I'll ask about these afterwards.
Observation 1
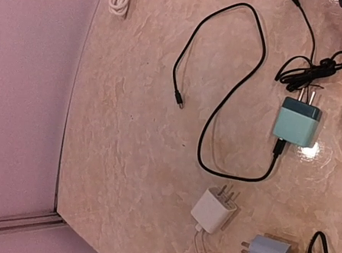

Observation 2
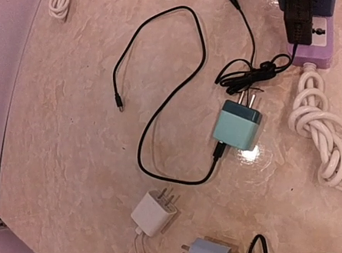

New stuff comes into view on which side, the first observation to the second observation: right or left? Right.
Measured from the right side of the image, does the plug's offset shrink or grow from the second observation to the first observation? Shrink.
